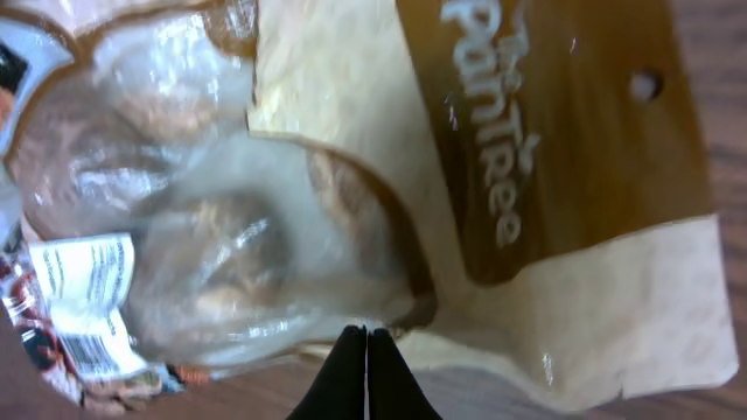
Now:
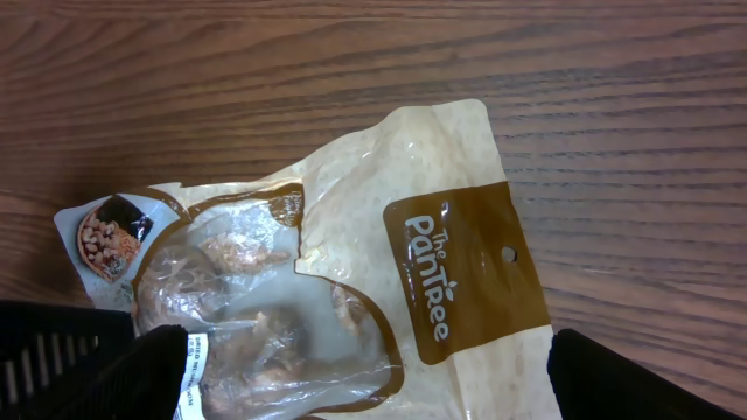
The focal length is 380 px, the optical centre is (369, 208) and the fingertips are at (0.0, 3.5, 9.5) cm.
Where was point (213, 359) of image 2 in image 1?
[142, 272]
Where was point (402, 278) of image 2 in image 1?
[435, 127]
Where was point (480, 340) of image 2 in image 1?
[577, 242]
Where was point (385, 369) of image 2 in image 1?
[403, 289]
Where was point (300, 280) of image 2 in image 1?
[264, 147]
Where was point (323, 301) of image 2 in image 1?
[299, 179]
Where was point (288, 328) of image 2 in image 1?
[244, 225]
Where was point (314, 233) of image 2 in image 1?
[273, 59]
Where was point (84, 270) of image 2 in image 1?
out of view
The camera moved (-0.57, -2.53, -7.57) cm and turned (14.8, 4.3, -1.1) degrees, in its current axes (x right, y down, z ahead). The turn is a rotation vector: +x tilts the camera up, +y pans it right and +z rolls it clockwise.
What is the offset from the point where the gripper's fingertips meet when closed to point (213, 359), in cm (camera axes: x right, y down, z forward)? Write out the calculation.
Same point in image 1: (142, 272)
Lens distortion: small
With the camera's turn undone = (142, 272) rotated by (-14.8, -4.3, 1.1) degrees = (77, 381)
Parallax in x = 77 - 213 = -136 px
Pixels from centre = 77 - 369 = -292 px
Depth = (focal length * move right - pixels from centre * move ahead) / parallax = (380 * (-0.57) - (-292) * (-7.57)) / (-136) = (-216.6 - 2210.44) / (-136) = -2427.04 / (-136) = 17.8 cm
Right of the camera ≈ -7.5 cm
Down from the camera ≈ 7.2 cm
Offset = (right, down, depth) - fingertips = (-7.5, 7.2, 17.8) - (0.0, 3.5, 9.5) = (-7.5, 3.7, 8.3) cm
Between the fingers? no
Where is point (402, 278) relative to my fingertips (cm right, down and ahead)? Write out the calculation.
Same point in image 1: (435, 127)
Lens distortion: small
With the camera's turn undone = (435, 127) rotated by (-14.8, -4.3, 1.1) degrees = (405, 228)
Parallax in y = 228 - 278 = -50 px
Pixels from centre = 228 - 208 = 20 px
Depth = (focal length * move down - pixels from centre * move ahead) / parallax = (380 * (-2.53) - 20 * (-7.57)) / (-50) = (-961.4 - (-151.4)) / (-50) = -810 / (-50) = 16.2 cm
Right of the camera = (x - centre x) * depth / focal length = (402 - 369) * 16.2 / 380 = 1.4 cm
Down from the camera = (y - centre y) * depth / focal length = (278 - 208) * 16.2 / 380 = 3.0 cm
Offset = (right, down, depth) - fingertips = (1.4, 3.0, 16.2) - (0.0, 3.5, 9.5) = (1.4, -0.5, 6.7) cm
Between the fingers? no
